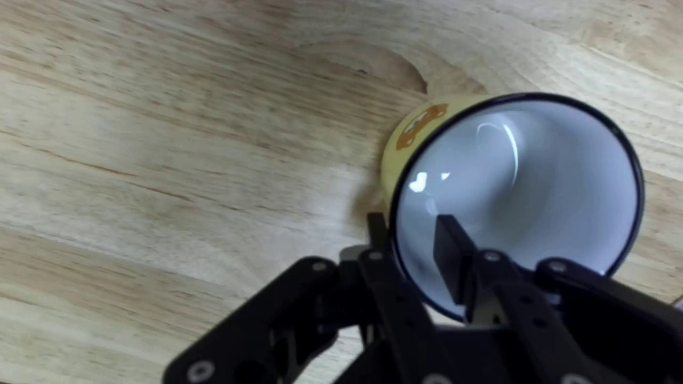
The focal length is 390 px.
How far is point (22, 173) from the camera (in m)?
0.228
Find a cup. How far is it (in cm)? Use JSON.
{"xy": [518, 163], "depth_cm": 21.9}
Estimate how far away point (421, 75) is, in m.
0.214
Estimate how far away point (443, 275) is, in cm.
15.5
